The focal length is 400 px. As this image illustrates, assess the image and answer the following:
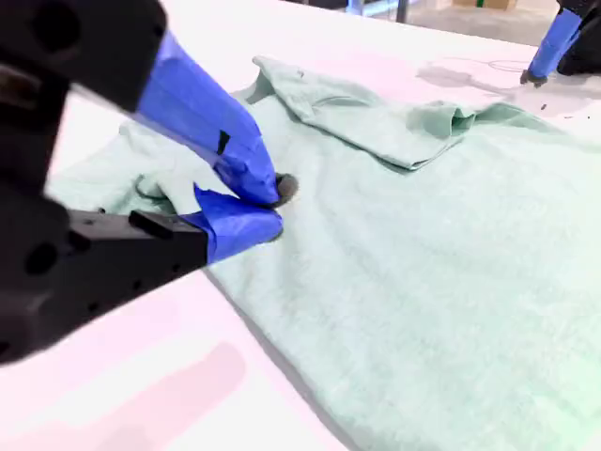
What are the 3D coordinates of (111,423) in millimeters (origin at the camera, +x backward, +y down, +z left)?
(-113, 62, 57)

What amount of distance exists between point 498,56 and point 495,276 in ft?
1.058

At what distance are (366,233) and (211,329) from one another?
0.076m

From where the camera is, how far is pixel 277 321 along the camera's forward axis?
0.138 metres

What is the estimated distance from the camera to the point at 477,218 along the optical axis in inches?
7.32

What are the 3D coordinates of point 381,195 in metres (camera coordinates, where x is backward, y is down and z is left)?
(-0.197, -0.011, -0.029)

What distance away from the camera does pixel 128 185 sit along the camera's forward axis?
19.7 cm

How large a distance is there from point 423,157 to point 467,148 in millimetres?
31

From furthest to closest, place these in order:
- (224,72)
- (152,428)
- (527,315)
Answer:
(224,72), (527,315), (152,428)

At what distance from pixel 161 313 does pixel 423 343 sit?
0.090 meters

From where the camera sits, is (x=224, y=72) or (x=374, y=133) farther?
(x=224, y=72)

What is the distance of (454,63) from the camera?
14.83 inches

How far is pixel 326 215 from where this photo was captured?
184 millimetres

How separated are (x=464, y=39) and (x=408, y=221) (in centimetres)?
35.3

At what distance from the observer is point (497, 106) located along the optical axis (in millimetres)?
259

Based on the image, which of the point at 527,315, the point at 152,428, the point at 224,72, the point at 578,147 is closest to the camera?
the point at 152,428

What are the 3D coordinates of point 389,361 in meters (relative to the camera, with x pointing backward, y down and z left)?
(-0.128, 0.050, -0.021)

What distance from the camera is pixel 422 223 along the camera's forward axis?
18.2cm

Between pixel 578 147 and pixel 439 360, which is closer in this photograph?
pixel 439 360

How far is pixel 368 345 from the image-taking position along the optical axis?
0.432 ft

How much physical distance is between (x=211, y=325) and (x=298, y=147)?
13.0 cm

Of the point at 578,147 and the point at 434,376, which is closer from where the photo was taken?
the point at 434,376

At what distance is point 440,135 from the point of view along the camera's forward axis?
238 millimetres
